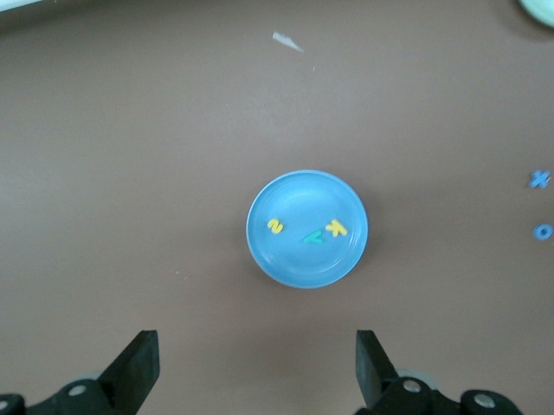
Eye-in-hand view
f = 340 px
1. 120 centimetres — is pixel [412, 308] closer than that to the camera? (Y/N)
Y
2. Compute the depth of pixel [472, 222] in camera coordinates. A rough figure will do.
The camera sees pixel [472, 222] at a depth of 56 centimetres.
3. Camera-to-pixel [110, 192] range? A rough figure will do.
Seen from the camera, pixel [110, 192] lies at a depth of 58 centimetres.
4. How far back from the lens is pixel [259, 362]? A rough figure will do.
The image puts pixel [259, 362] at a depth of 62 centimetres.
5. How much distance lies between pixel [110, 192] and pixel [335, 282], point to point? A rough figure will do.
The vector from pixel [110, 192] to pixel [335, 282] has a length of 42 centimetres.
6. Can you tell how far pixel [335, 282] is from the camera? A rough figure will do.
Pixel [335, 282] appears at a camera distance of 59 centimetres.
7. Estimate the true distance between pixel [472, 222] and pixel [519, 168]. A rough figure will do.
The segment joining pixel [472, 222] and pixel [519, 168] has a length of 11 centimetres.
